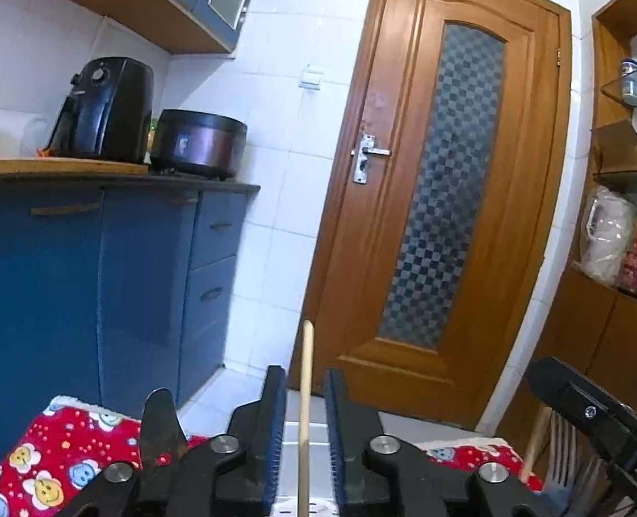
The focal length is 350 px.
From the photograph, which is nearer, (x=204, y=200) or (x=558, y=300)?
(x=204, y=200)

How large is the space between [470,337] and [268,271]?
84.0cm

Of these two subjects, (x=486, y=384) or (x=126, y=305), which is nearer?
(x=126, y=305)

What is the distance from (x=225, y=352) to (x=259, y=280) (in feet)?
1.214

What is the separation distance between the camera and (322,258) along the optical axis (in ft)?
4.223

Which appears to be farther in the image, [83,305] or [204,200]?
[204,200]

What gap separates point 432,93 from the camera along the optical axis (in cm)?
113.8

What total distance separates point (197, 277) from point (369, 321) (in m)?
0.653

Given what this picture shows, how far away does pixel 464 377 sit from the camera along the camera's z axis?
1.287 m

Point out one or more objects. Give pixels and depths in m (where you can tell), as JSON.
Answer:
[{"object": "upright pale chopstick", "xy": [303, 465]}, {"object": "wooden door", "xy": [435, 181], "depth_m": 1.200}, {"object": "red flowered cloth", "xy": [32, 470]}]

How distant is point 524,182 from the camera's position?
3.755 ft

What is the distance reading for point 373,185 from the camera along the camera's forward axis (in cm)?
122.2

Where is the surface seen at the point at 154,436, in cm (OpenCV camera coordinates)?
(-4.7, 5.0, 8.3)

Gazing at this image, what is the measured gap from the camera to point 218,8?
989 millimetres

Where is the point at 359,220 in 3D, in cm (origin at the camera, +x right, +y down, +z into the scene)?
(14.7, -13.6, 124.9)

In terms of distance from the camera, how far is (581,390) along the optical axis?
0.341ft

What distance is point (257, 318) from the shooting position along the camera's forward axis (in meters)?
1.398

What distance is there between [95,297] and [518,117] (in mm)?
1444
